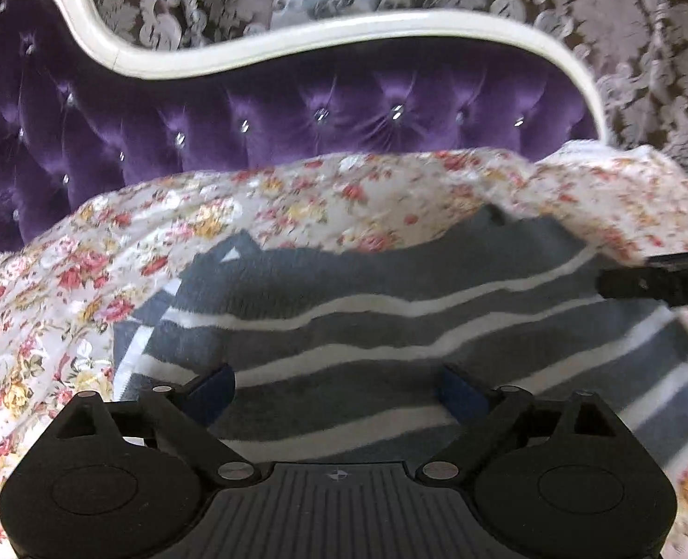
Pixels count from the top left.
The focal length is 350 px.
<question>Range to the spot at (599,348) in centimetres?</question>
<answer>14.9</answer>
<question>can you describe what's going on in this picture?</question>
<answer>a piece of grey fabric with pale stripes is spread out on a bed with a floral cover. behind it there's a purple tufted headboard with a cream frame, and patterned material fills the background. black gripper parts show along the bottom, with another dark piece poking in from the right.</answer>
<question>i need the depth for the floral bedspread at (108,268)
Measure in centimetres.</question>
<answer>24.4</answer>
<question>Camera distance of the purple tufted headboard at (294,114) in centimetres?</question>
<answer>38.4</answer>
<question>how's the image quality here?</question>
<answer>a bit soft, but decently lit</answer>
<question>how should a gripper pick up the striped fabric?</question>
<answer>pinch a loose edge or corner gently and lift slowly so it doesn't drag the bedding along.</answer>
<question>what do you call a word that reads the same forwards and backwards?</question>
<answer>a palindrome</answer>
